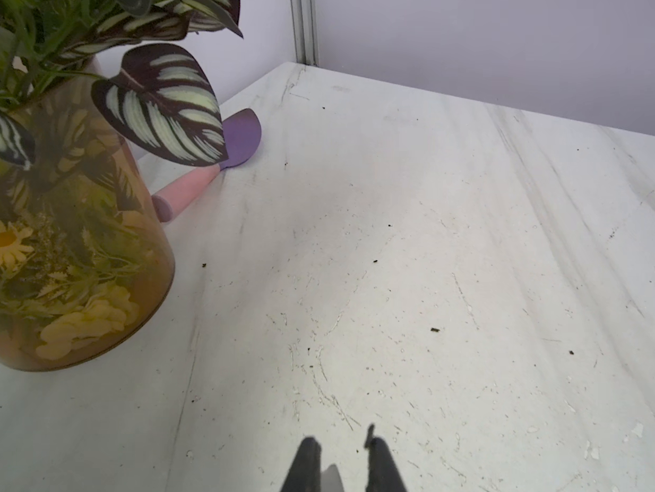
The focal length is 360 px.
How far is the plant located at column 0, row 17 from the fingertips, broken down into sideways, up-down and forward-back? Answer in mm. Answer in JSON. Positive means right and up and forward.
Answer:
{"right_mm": -113, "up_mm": 100, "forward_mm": 74}
